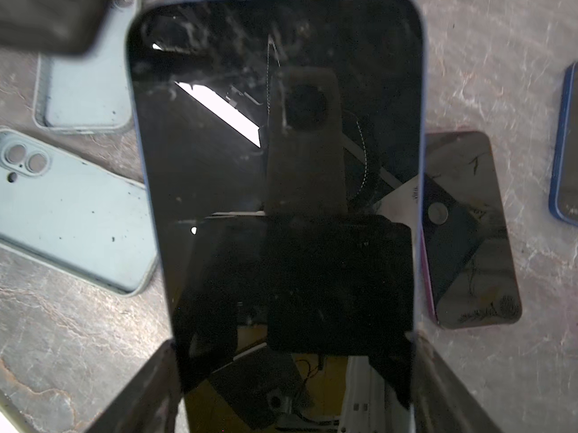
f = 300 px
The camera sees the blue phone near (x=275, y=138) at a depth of seven centimetres.
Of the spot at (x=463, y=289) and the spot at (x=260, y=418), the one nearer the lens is the spot at (x=260, y=418).
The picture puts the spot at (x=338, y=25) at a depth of seven centimetres.
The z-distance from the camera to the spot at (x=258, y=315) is nine centimetres.
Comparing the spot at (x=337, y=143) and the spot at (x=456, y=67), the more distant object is the spot at (x=456, y=67).
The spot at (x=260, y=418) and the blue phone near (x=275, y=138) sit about eight centimetres from each other.
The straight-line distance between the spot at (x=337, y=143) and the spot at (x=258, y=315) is five centimetres.
